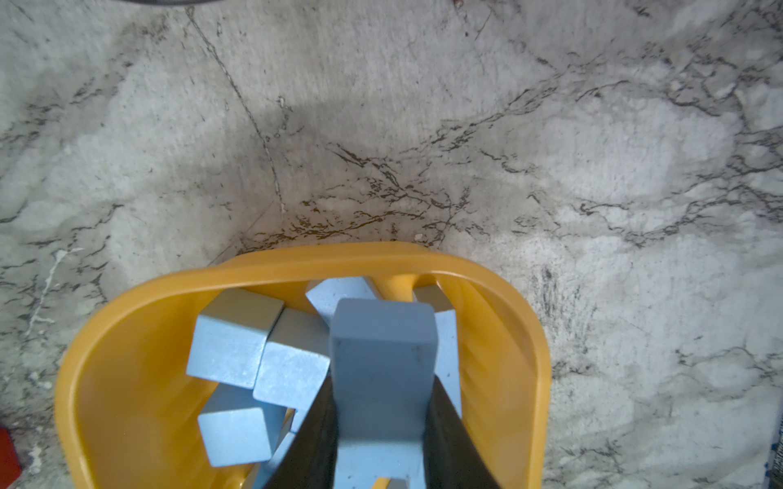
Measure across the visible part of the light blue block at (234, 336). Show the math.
Actual size: about 2.9 cm
Edges: (195, 326), (264, 345)
Size in the image = sqrt((264 - 195)^2 + (345 - 326)^2) = 72 px
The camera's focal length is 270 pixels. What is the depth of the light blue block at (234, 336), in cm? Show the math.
Depth = focal length * actual size / size in the image = 270 * 2.9 / 72 = 10.9 cm
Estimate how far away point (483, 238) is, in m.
0.156
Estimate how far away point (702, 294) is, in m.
0.179
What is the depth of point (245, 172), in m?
0.137
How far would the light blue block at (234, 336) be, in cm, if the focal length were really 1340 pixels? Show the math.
Depth = focal length * actual size / size in the image = 1340 * 2.9 / 72 = 54.0 cm
